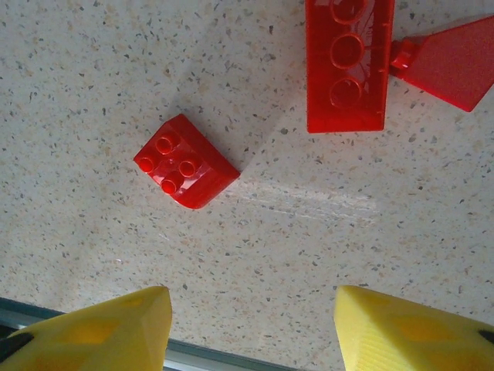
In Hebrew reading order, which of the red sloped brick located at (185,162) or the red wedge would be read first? The red wedge.
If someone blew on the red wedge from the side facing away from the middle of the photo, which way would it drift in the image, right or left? Left.
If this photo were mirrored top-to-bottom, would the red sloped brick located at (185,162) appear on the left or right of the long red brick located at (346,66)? Left.
